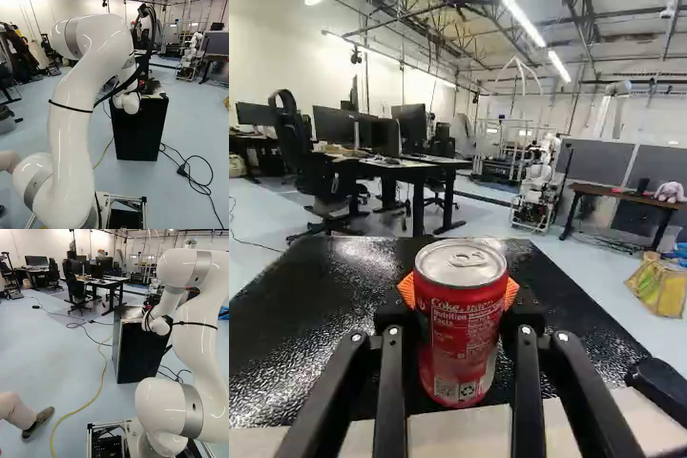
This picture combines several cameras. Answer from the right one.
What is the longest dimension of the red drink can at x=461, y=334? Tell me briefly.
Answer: Tip to tip, the red drink can at x=461, y=334 measures about 11.6 cm.
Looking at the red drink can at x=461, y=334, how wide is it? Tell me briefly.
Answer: The estimated width of the red drink can at x=461, y=334 is 4.5 cm.
